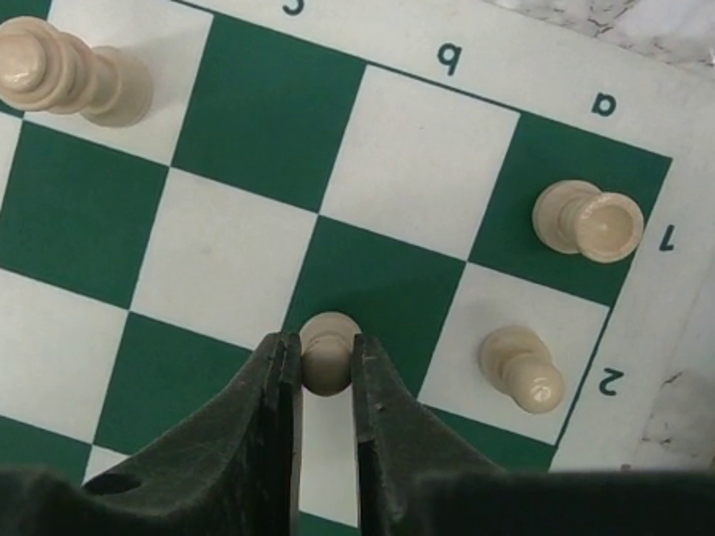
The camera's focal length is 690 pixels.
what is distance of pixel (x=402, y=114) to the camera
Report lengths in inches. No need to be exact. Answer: 6 in
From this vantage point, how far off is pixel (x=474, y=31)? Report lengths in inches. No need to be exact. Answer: 6 in
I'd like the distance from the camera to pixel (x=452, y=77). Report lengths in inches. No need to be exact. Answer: 6 in
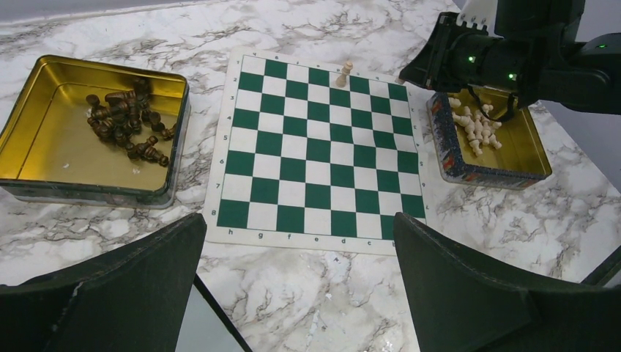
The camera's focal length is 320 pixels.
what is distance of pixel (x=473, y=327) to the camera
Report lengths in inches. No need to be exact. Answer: 3 in
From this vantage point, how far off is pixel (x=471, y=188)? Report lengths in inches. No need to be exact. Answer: 21 in
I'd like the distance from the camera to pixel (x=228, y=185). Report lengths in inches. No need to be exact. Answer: 17 in
